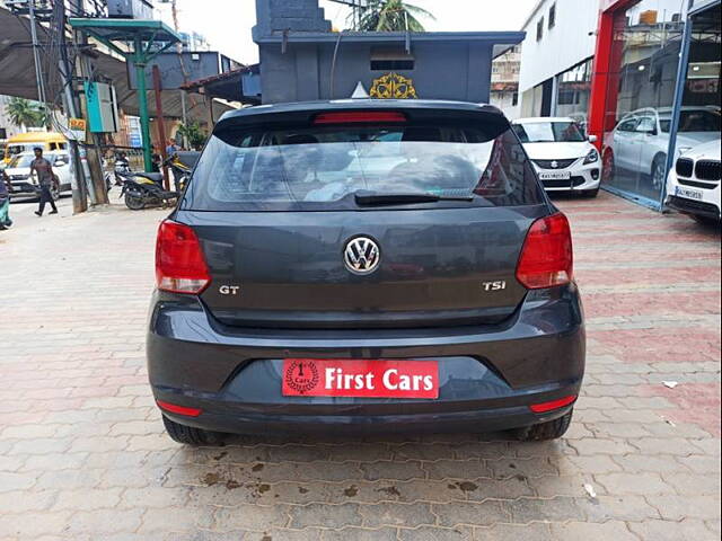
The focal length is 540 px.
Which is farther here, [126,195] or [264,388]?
[126,195]

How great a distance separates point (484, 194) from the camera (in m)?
2.11

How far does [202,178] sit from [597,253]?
5715mm

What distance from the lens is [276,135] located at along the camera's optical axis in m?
2.30

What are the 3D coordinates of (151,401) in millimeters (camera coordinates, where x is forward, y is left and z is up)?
(3201, 1241, -779)

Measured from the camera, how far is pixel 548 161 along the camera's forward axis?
1027 centimetres

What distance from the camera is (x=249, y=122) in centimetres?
234

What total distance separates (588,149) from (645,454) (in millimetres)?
9155

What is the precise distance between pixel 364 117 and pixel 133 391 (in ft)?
7.41

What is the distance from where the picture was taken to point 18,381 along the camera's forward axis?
139 inches

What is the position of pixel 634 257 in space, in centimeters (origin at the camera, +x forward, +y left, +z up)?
(641, -325, 15)

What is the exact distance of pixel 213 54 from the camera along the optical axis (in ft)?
54.2

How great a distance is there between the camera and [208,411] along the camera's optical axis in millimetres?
2074

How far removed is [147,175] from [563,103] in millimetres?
13121

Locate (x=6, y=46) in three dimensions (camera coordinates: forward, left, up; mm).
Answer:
(18219, 11970, 7555)

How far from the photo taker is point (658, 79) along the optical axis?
9820 millimetres

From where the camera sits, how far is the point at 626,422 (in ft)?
9.42

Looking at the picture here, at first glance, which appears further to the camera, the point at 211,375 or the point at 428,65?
the point at 428,65

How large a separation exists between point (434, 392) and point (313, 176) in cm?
97

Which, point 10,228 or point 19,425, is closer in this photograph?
point 19,425

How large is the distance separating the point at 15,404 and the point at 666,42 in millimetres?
10846

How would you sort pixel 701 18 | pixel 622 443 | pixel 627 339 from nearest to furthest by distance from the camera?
pixel 622 443
pixel 627 339
pixel 701 18

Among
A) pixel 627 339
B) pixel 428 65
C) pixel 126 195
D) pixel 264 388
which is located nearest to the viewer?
pixel 264 388
